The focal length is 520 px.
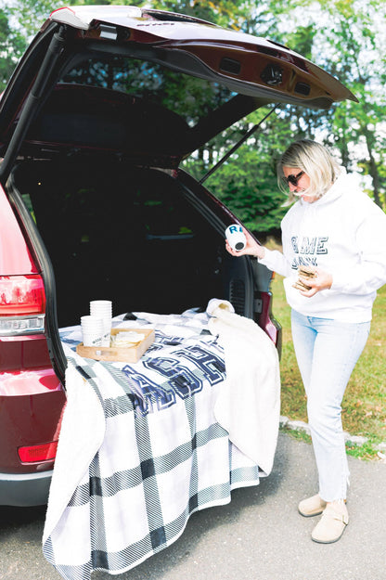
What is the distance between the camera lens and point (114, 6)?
6.23 feet

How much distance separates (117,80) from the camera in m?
2.73

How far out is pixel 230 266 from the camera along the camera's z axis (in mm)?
3279

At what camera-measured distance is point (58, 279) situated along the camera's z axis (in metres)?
3.46

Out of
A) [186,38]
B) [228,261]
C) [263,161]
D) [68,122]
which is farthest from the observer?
[263,161]

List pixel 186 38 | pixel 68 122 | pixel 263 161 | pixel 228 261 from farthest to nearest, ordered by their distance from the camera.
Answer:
1. pixel 263 161
2. pixel 228 261
3. pixel 68 122
4. pixel 186 38

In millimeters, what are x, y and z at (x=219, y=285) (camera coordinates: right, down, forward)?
(173, -30, 3402)

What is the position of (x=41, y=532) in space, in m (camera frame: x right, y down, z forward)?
(-0.74, 1.18, 2.54)

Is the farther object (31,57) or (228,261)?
(228,261)

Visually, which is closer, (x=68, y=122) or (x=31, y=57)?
(x=31, y=57)

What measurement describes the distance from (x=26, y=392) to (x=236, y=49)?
1.51m

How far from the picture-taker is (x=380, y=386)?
181 inches

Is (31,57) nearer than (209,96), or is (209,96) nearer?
(31,57)

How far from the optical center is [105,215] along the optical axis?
361 centimetres

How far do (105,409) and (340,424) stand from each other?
118 centimetres

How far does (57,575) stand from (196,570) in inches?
23.7

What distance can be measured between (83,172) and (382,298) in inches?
299

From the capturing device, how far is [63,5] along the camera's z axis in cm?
1023

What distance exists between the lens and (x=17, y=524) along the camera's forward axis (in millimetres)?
2592

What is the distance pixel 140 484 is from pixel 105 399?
39cm

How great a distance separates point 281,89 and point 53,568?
2.29 metres

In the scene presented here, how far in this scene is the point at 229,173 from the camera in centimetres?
1227

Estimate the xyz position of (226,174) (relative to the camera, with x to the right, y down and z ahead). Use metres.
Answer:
(0.80, -2.75, 12.30)
